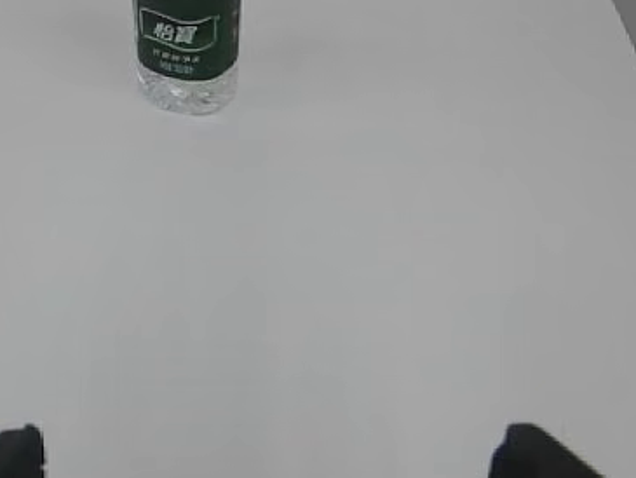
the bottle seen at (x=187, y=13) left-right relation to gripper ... left
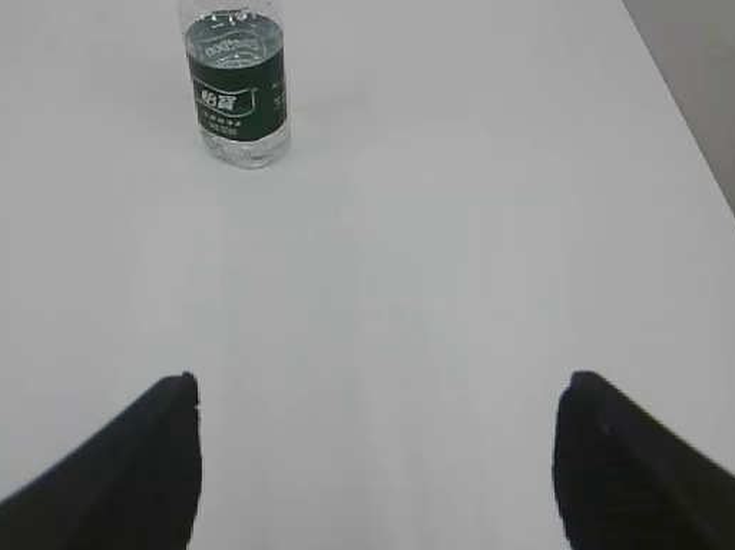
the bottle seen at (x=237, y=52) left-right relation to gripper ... left
